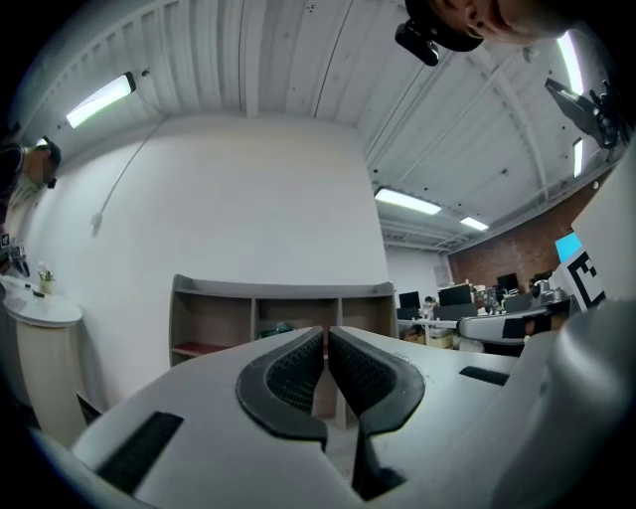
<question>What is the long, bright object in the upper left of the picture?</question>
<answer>A ceiling light.</answer>
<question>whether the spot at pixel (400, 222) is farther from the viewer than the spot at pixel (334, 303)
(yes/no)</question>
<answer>Yes</answer>
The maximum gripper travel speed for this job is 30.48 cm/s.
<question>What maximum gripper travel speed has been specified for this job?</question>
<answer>30.48 cm/s.</answer>
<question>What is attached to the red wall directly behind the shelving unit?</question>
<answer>The wall behind it is white, not red.</answer>
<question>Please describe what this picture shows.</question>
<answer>A wide-angle view from a gripper with dark jaws shows an indoor workspace with a low shelving unit against a plain wall, computer monitors in the background, and people partly visible at the edges.</answer>
